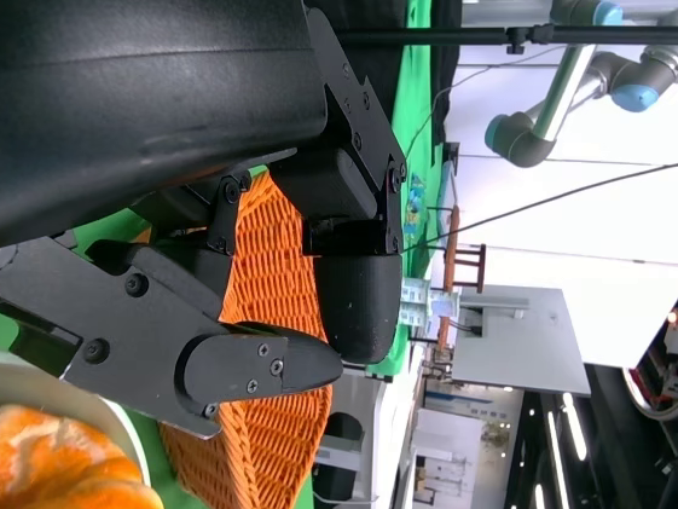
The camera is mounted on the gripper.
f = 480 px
Estimate the camera's range to the spot at 473,311. Answer: 5.1 ft
What's the z-distance of the spot at 9,261 from the camera? Answer: 0.2 ft
Which one is more in the foreground, the spot at 229,475 or the spot at 569,372? Answer: the spot at 229,475
Estimate, in the real 3D scene, the distance from the spot at 569,372 to the spot at 229,475. Answer: 3.9 ft
Is the spot at 331,136 nearer to the camera than the spot at 587,252, or the other way round? Answer: the spot at 331,136
What's the camera depth reading for the spot at 608,250? Answer: 6.5 ft
How far is the spot at 587,252 away from the spot at 9,261? Answer: 7.3 ft
